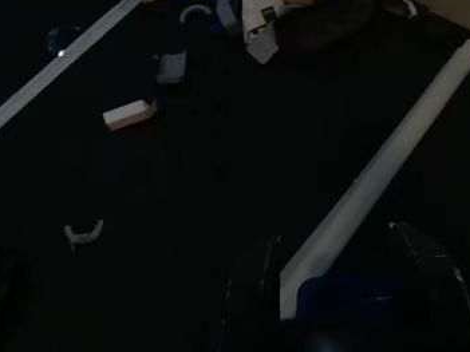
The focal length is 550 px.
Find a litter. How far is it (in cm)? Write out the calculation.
Pixel: (138, 110)
Opposite edges: (105, 122), (155, 105)
Size in pixels = √((155 - 105)² + (122 - 105)²) = 53 px
Actual size ≈ 9.0 cm
Depth = focal length × actual size / size in pixels = 550 × 9.0 / 53 = 93.4 cm
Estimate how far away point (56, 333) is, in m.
0.81
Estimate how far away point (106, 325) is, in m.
0.81
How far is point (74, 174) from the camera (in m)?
0.92
